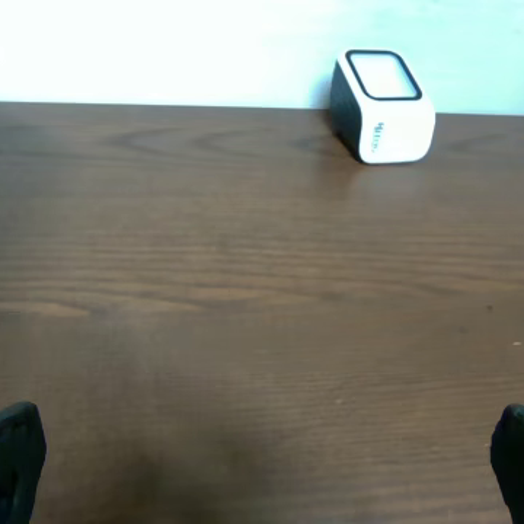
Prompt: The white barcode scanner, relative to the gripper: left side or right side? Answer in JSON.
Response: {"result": "right"}

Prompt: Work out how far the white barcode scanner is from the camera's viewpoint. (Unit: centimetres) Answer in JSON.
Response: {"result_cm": 48.1}

